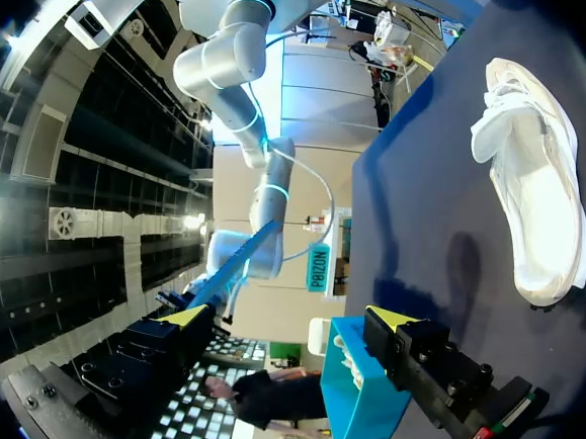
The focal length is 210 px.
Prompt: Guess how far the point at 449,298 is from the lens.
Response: 29.3 cm.

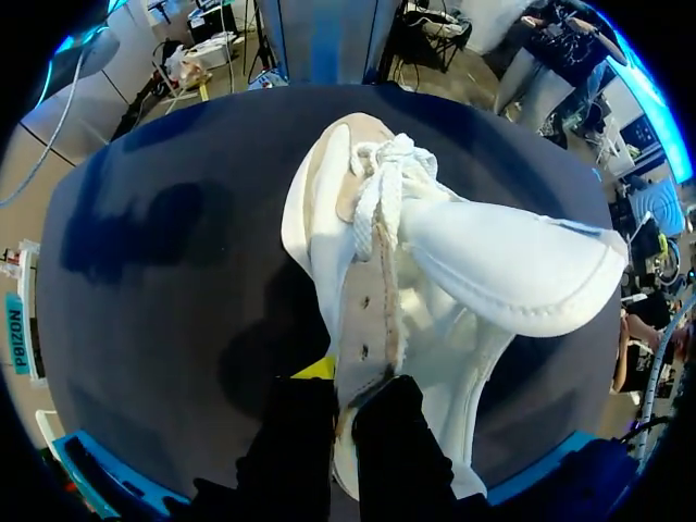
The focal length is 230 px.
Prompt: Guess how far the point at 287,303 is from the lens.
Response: 21.1 cm.

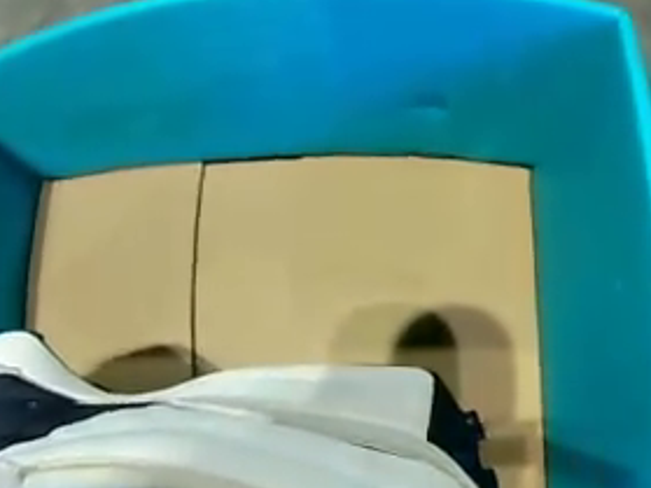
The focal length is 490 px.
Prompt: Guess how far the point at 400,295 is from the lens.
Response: 28.3 cm.

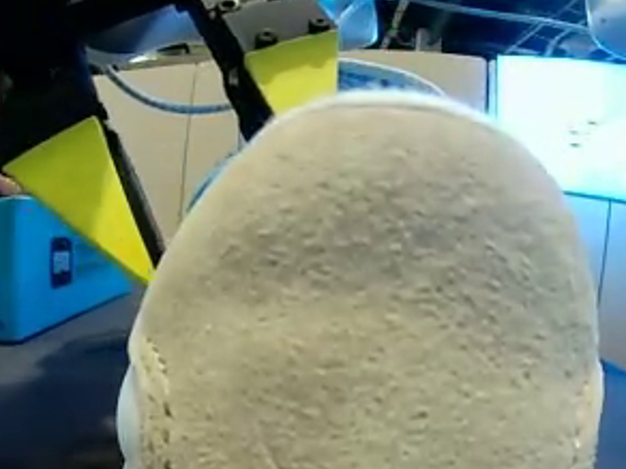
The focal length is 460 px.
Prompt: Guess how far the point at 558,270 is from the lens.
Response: 5.4 cm.

